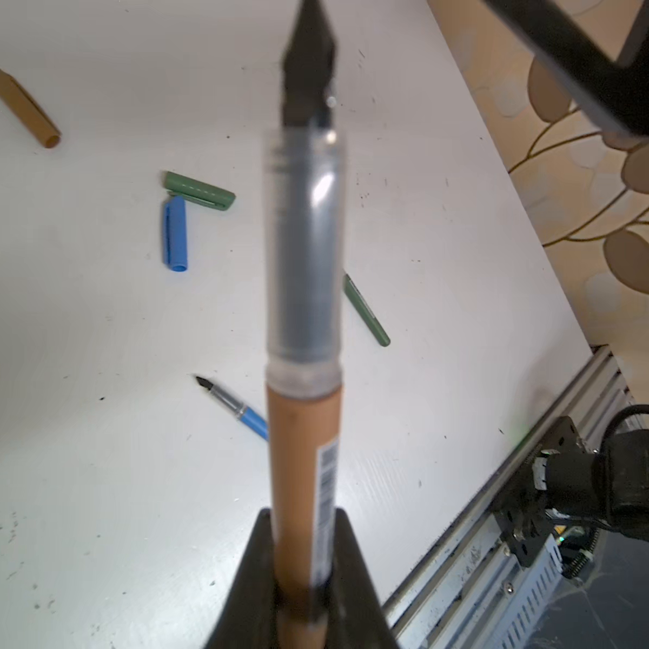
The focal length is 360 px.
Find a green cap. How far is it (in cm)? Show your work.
Location: (183, 185)
Opposite edges: (164, 180), (231, 203)
Apparent size = √((231 − 164)² + (203 − 180)²) = 71 px
Actual size ≈ 5.6 cm
Depth = focal length × actual size / apparent size = 360 × 5.6 / 71 = 28.4 cm
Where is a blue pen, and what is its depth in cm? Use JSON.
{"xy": [244, 413], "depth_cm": 27.7}
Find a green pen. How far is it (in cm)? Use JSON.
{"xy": [356, 298], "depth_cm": 35.9}
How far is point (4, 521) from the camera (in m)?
0.204
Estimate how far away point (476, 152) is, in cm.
55.9
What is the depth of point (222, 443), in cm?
27.2
